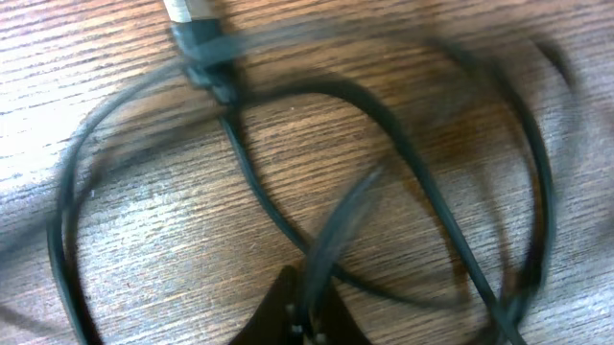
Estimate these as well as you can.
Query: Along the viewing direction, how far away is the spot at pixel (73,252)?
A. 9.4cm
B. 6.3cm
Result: A
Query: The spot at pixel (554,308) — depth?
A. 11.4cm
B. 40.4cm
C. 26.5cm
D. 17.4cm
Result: A
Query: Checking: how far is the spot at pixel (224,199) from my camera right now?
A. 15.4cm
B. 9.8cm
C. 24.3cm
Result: B
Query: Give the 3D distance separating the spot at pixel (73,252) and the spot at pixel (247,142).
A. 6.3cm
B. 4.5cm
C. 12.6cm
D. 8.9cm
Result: A
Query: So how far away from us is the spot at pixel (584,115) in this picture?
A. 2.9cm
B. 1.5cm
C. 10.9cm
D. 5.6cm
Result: C
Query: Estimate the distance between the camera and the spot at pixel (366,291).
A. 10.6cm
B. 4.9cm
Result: A
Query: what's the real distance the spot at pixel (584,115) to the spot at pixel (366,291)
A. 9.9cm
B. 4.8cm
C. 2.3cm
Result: A
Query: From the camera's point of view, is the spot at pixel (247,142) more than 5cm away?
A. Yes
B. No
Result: A
